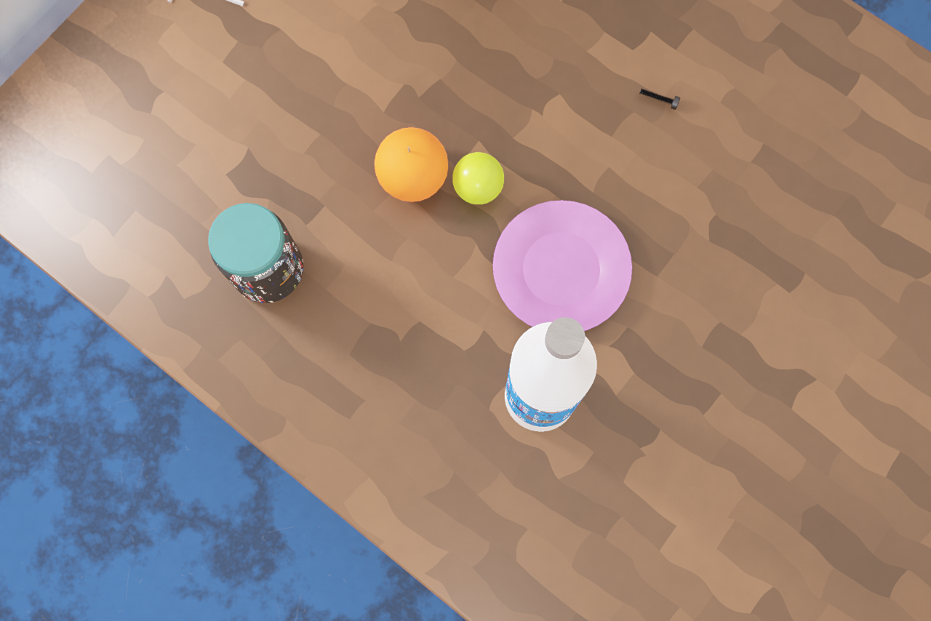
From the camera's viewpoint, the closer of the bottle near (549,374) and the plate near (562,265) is the bottle.
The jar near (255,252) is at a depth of 38 in.
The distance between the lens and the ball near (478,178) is 41 in.
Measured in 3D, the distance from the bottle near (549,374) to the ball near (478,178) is 12 in.
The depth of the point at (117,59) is 45 in.
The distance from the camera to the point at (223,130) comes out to 44 in.
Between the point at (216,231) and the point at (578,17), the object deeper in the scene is the point at (578,17).
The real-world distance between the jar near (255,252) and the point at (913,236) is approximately 28 in.
